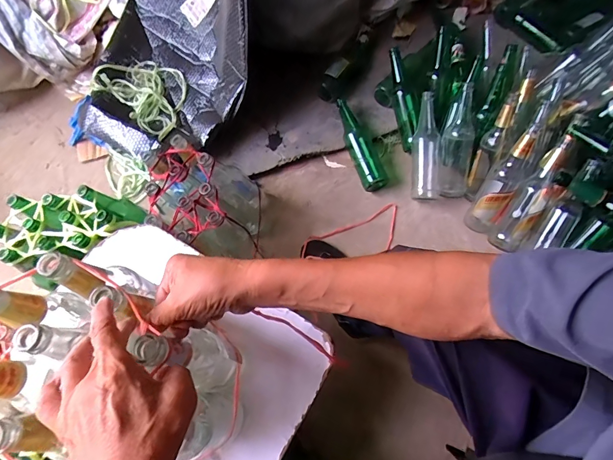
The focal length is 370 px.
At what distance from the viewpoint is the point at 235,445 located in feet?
1.734

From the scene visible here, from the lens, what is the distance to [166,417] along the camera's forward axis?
27.5cm

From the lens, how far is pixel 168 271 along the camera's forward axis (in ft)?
1.261

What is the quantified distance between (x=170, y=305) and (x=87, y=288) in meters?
0.117

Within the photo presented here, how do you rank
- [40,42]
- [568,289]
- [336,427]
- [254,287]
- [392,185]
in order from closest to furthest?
[568,289], [254,287], [336,427], [392,185], [40,42]

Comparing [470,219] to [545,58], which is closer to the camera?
[470,219]

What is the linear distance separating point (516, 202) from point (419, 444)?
0.555m

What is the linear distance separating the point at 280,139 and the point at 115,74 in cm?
45.5

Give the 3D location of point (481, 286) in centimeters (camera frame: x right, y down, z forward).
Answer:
(15.3, 4.9, 32.0)

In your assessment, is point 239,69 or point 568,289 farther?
point 239,69

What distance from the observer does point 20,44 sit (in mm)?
1045

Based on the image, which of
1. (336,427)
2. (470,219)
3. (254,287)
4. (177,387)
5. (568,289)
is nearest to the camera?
(568,289)

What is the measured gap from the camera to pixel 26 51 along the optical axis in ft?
3.452

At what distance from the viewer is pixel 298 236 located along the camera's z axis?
3.080 ft

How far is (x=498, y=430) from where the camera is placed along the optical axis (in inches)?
15.39

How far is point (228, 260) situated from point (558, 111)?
2.982 ft

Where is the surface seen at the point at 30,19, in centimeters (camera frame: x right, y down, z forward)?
(-75.9, -58.2, 104.8)

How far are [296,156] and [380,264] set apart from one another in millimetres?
675

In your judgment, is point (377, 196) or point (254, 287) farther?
point (377, 196)

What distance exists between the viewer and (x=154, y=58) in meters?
1.000

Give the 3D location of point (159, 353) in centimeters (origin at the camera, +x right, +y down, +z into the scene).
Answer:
(-13.3, 11.2, 34.2)

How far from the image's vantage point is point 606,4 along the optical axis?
106.9cm

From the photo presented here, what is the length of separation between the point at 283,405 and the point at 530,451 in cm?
31.4
